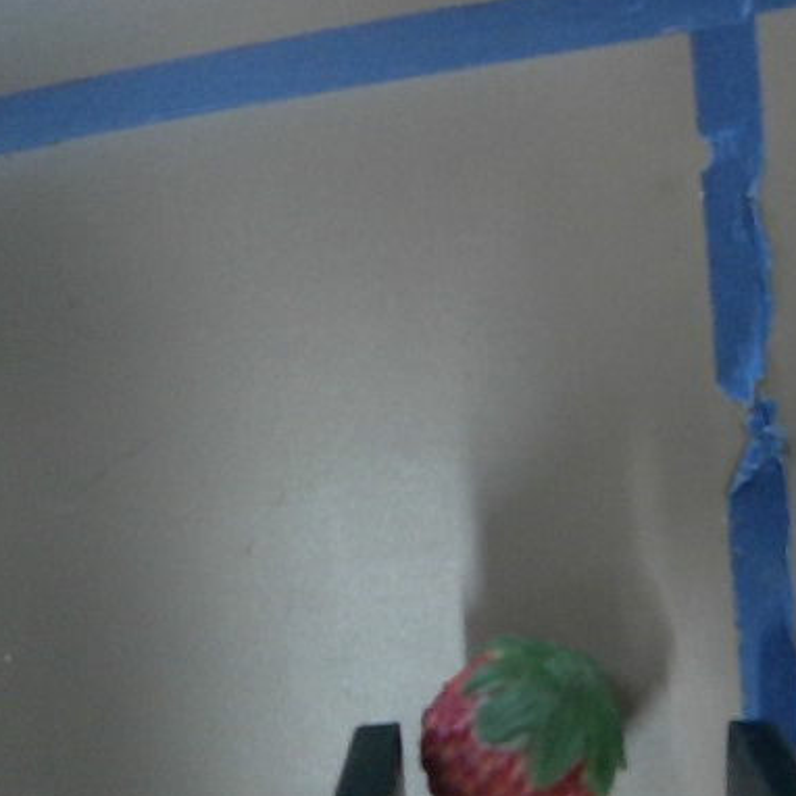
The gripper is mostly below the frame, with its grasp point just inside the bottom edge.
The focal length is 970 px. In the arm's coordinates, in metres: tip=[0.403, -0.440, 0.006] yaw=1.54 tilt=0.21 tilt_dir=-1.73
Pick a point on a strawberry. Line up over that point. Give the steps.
Strawberry: at (526, 780)
Where the gripper would land: (564, 777)
Gap right in the image ≈ -0.003 m
Gap up in the image ≈ 0.007 m
Image right, in the arm's axes = (cos(yaw), sin(yaw)) = (cos(1.54), sin(1.54)) = (0.031, 1.000)
Image up, in the arm's axes = (-sin(yaw), cos(yaw)) = (-1.000, 0.031)
Move = gap right · image right + gap up · image up = -0.003 · (0.031, 1.000) + 0.007 · (-1.000, 0.031) = (-0.007, -0.003) m
Goal = tip + move = (0.403, -0.440) + (-0.007, -0.003) = (0.396, -0.443) m
Length of the move = √((-0.007)² + (-0.003)²) = 0.008 m
Lined up before moving (within 0.02 m)? 0.008 < 0.02, so yes
